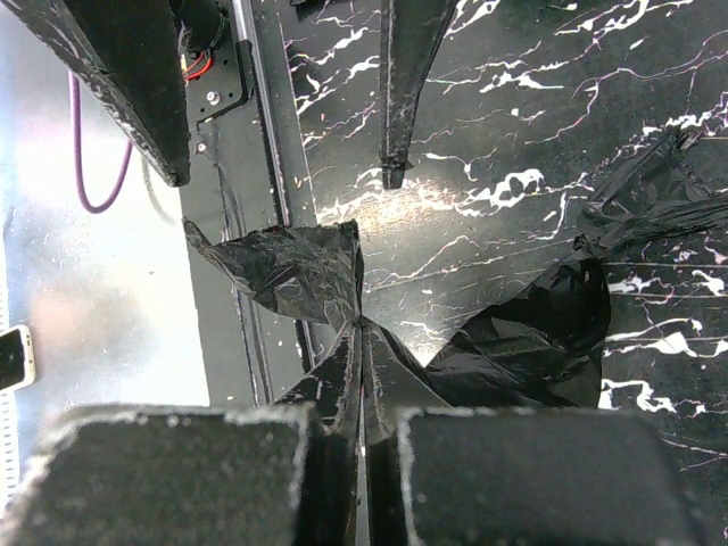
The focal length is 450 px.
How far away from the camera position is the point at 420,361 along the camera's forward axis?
38.0cm

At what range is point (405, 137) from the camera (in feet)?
0.398

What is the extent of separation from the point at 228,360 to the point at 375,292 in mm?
175

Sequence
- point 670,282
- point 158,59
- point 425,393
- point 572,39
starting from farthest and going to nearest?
point 572,39 > point 670,282 > point 158,59 > point 425,393

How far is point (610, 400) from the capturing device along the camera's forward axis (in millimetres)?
321

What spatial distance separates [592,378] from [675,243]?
112 mm

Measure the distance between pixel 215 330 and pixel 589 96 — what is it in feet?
1.326

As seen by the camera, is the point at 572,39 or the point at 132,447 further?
the point at 572,39

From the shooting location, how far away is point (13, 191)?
2.091 ft

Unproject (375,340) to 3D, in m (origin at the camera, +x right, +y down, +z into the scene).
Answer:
(0.002, 0.017, 0.122)

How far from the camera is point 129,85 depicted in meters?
0.114

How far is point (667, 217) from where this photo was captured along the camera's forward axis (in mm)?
313

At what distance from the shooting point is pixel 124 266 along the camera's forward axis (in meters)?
0.529

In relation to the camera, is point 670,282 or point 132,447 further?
point 670,282

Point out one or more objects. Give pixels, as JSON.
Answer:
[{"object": "film", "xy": [518, 341]}]

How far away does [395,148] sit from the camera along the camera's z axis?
0.124 metres

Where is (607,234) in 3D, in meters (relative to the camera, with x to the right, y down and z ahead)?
(0.175, -0.031, 0.324)

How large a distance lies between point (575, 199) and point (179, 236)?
0.402 meters
